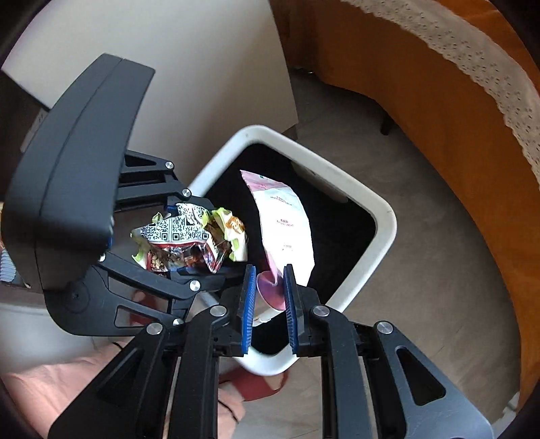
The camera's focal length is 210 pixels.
closer to camera (the point at 208,108 vs the point at 376,249): The point at 376,249.
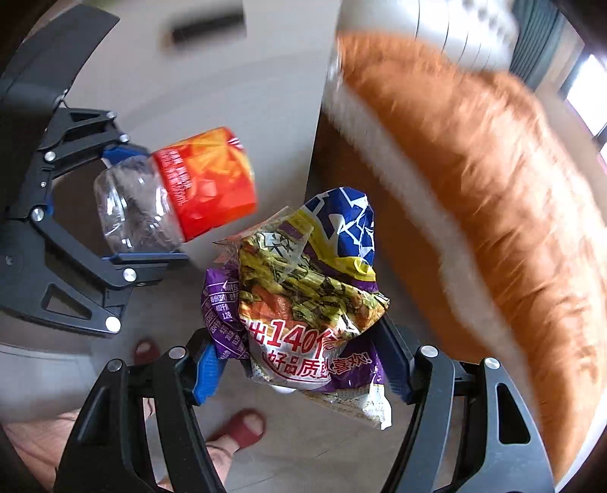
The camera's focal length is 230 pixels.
closer to camera (the point at 278,329 vs the point at 447,305): The point at 278,329.
